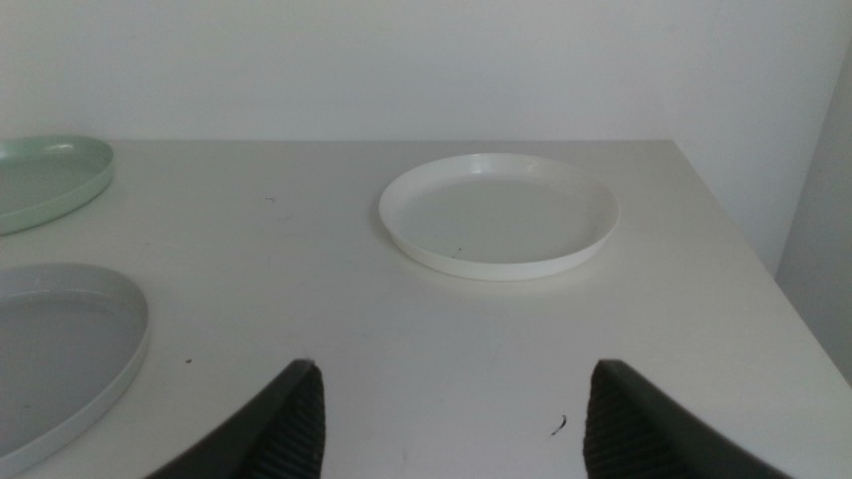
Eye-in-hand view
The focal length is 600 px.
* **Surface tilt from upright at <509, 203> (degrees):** 90°
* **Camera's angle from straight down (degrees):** 59°
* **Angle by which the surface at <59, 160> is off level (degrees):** 5°
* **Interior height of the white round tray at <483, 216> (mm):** 16 millimetres
